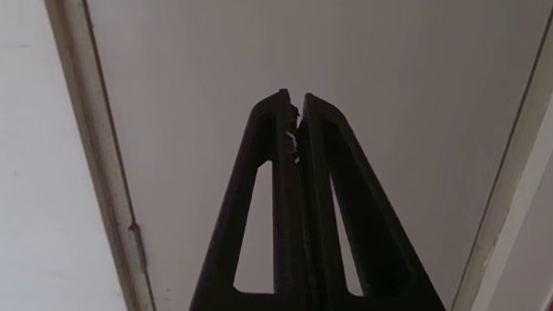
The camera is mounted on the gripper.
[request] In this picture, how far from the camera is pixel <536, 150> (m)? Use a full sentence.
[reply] From the lens, pixel <536, 150> is about 0.750 metres away.
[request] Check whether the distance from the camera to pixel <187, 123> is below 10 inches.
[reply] No.
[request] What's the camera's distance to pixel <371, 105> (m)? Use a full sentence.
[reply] Looking through the camera, pixel <371, 105> is about 0.716 metres away.
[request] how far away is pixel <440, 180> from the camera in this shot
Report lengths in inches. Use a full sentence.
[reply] Relative to the camera, pixel <440, 180> sits at a depth of 31.5 inches.
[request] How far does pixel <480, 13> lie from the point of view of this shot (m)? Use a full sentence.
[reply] Pixel <480, 13> appears at a camera distance of 0.637 metres.
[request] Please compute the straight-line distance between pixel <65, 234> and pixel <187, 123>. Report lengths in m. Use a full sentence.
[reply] Taking depth into account, pixel <65, 234> and pixel <187, 123> are 0.256 metres apart.
